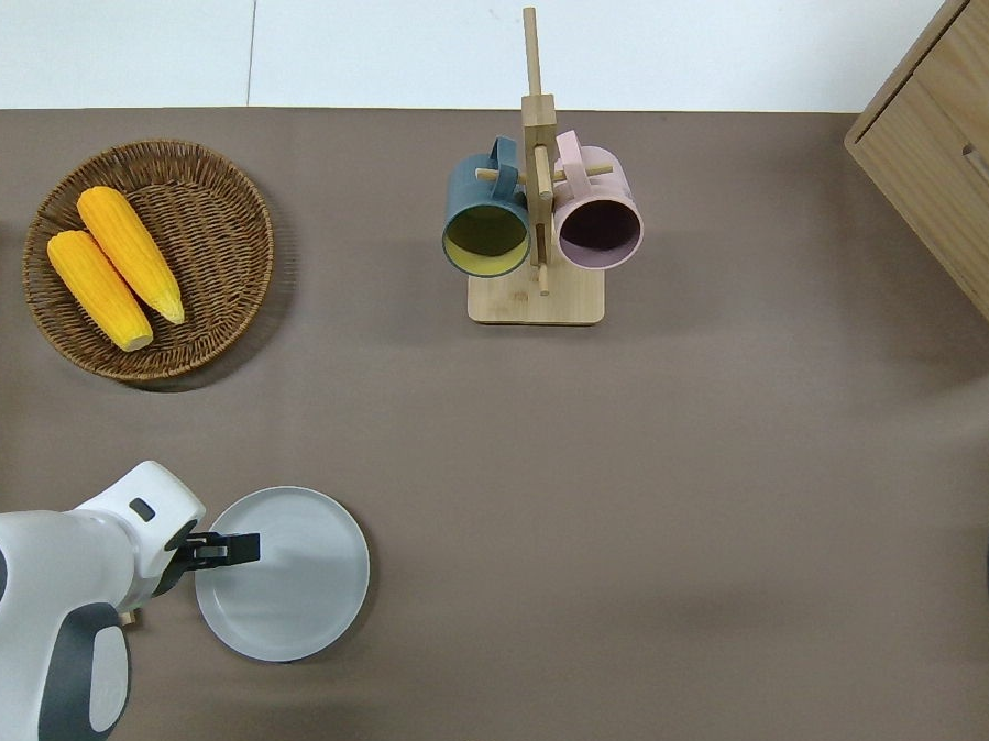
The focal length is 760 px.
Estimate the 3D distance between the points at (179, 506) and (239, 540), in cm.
11.4
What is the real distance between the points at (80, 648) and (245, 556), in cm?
22.6
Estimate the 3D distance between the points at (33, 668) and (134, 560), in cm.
11.5
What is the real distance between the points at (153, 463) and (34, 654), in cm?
17.9
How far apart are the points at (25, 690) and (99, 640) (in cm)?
5.0
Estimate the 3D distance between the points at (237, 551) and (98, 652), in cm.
20.2
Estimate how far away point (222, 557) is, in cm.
70.1
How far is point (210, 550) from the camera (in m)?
0.704
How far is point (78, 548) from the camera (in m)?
0.528
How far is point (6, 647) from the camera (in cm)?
47.0
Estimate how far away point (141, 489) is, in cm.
61.5
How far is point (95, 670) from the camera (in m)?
0.511
